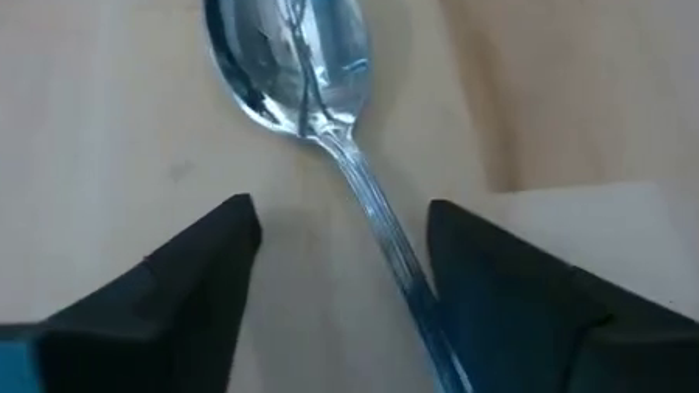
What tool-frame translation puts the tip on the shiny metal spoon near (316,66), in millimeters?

7 left / 35 up / 2 forward

